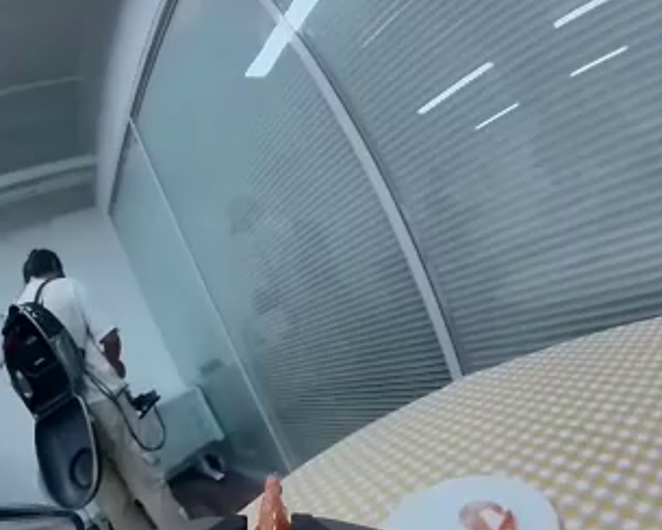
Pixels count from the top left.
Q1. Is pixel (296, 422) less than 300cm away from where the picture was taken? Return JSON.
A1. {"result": true}

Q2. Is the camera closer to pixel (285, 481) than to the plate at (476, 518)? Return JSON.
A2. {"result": false}

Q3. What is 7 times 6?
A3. It is 42

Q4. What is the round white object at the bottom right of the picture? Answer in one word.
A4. Plate

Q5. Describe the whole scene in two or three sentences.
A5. The tilted view shows a room with a long glass partition that has horizontal stripes and reflects the ceiling lights. Someone in a light shirt stands on the left, facing away and wearing a dark backpack. In the foreground is a surface with a yellow and white checked pattern, with a dish on it.

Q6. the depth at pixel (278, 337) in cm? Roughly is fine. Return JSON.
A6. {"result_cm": 128}

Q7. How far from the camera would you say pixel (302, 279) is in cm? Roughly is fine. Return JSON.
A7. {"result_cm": 111}

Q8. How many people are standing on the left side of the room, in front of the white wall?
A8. One person

